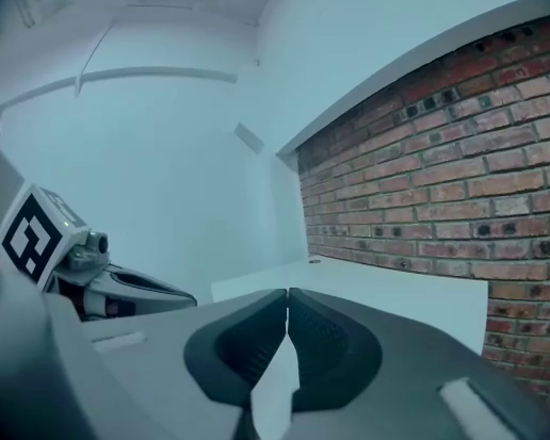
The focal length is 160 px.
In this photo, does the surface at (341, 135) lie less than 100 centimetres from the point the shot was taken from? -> yes
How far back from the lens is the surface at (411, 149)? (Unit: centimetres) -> roughly 39.5 centimetres
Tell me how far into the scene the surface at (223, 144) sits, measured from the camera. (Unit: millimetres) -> roughly 949 millimetres
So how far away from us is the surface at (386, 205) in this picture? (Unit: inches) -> roughly 20.2 inches
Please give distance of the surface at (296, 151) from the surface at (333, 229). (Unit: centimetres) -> roughly 55.8 centimetres
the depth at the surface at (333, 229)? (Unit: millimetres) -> roughly 783 millimetres
